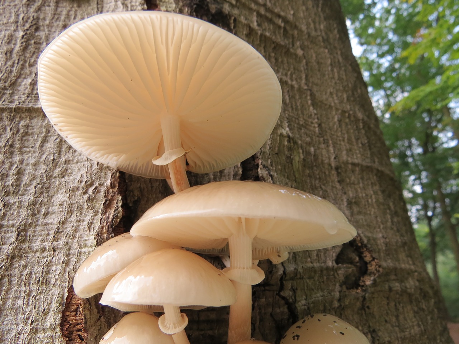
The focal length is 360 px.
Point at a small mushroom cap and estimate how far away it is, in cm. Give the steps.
Position in the image: (154, 86)
Opposite edges: (38, 75), (280, 106)
Apparent size = sqrt((280 - 38)^2 + (106 - 75)^2) = 244 px
True size ≈ 7.5 cm
Distance from the camera = focal length * true size / apparent size = 360 * 7.5 / 244 = 11.1 cm
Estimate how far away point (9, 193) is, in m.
0.13
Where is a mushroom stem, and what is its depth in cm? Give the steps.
Position in the image: (171, 145)
Opposite edges: (168, 115), (181, 191)
Apparent size = sqrt((181 - 168)^2 + (191 - 115)^2) = 77 px
True size ≈ 2.6 cm
Distance from the camera = focal length * true size / apparent size = 360 * 2.6 / 77 = 12.2 cm
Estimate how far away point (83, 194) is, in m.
0.13
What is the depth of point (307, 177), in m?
0.17
